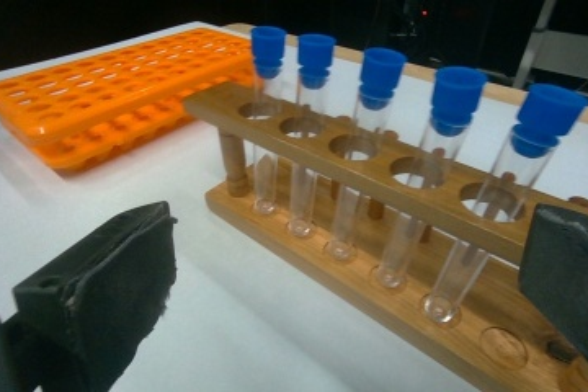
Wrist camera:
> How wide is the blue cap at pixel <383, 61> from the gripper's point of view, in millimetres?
13
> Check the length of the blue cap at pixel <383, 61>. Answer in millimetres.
22
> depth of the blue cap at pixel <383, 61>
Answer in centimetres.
13.7
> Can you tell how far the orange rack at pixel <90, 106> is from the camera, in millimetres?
277
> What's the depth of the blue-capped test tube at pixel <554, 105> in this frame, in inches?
4.0
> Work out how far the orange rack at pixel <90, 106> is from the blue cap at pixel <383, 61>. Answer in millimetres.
245
